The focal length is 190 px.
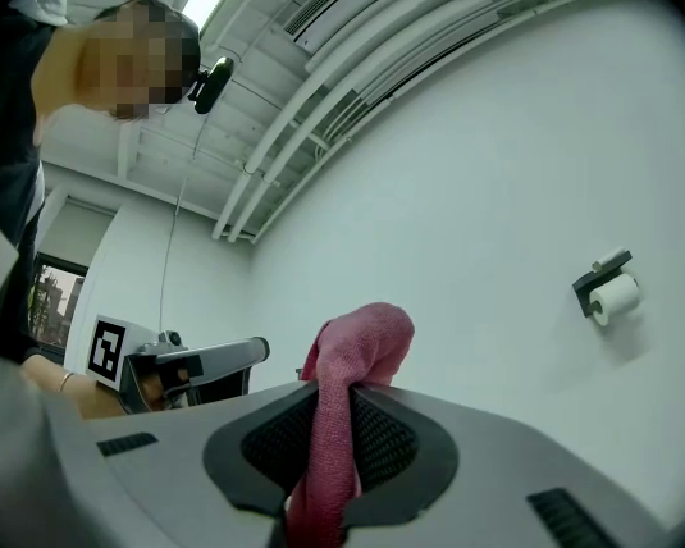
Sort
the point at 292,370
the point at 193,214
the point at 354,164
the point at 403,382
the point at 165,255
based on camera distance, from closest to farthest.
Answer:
the point at 403,382 < the point at 292,370 < the point at 354,164 < the point at 165,255 < the point at 193,214

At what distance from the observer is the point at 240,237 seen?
2164mm

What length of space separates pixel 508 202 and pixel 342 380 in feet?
2.505

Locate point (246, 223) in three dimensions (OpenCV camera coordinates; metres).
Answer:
(-1.136, -0.613, 2.128)

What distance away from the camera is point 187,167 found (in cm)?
146.3

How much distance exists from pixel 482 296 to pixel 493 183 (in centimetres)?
41.4

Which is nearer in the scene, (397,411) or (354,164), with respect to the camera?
(397,411)

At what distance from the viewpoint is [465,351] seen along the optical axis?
0.512m

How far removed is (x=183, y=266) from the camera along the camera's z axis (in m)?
1.539

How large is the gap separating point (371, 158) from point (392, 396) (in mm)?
1282

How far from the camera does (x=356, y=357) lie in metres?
0.098

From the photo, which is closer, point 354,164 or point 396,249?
point 396,249

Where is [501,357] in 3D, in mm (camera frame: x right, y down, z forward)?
(453, 231, 433)

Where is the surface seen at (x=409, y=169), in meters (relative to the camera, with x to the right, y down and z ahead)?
(0.326, -0.513, 0.868)

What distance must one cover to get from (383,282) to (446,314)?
29.3 cm

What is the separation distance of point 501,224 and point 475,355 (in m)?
0.424

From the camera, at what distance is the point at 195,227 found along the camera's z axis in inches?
70.29

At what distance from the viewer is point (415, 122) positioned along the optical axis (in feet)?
3.009

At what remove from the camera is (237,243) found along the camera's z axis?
6.916 feet

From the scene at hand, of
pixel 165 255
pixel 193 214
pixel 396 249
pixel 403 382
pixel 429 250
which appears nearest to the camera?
pixel 403 382

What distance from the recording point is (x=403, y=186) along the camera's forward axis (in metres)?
0.865

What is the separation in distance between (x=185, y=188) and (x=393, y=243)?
7.160 feet

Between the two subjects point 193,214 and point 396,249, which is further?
point 193,214
